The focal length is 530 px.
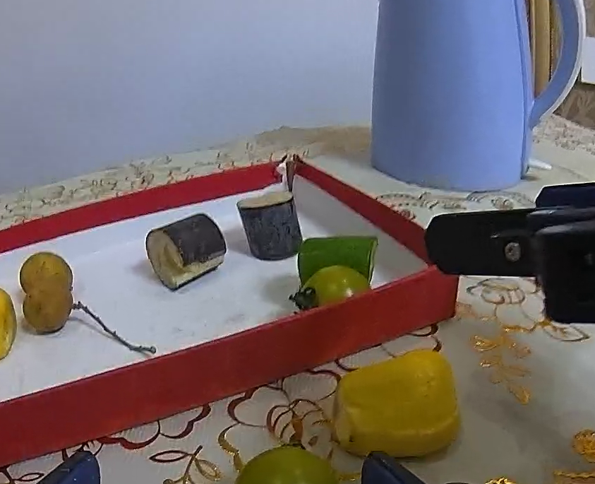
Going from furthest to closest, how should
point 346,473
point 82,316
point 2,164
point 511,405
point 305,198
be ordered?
point 2,164
point 305,198
point 82,316
point 511,405
point 346,473

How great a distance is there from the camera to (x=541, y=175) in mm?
490

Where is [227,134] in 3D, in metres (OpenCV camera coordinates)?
(-0.147, -0.236, 1.130)

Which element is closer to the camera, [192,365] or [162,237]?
[192,365]

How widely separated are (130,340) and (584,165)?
51.8 cm

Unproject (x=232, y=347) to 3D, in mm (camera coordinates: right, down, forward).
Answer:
(-25, 40, 199)

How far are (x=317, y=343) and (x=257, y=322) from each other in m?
0.051

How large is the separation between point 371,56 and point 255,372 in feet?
3.281

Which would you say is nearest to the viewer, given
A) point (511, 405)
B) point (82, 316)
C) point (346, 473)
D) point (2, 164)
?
point (346, 473)

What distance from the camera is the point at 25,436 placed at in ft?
0.561

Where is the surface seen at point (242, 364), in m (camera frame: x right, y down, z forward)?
(-0.022, 0.049, 0.205)

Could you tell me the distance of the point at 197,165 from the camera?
1.719 feet

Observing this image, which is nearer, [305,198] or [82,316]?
[82,316]

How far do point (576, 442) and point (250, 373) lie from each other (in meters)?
0.140

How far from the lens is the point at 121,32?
1011 mm

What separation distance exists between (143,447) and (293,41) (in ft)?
3.307

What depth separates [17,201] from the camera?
1.509ft

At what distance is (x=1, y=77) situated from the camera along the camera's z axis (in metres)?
1.008

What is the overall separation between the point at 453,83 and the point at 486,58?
0.127ft

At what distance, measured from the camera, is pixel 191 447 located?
187mm

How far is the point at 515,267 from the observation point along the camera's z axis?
5.43 inches

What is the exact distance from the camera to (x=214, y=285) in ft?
0.972

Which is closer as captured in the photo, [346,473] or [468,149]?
[346,473]
